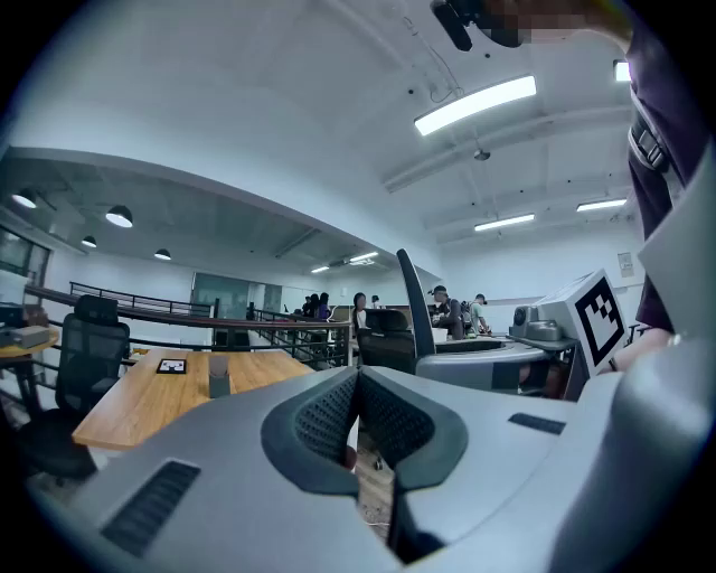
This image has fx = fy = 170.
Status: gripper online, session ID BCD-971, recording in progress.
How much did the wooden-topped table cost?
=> Can't tell from the photo
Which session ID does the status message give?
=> BCD-971
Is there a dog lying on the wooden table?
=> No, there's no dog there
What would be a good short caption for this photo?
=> Gripper's view of a loft workspace
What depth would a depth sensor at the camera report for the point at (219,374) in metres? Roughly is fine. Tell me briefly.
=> Its depth is about 0.6 m.
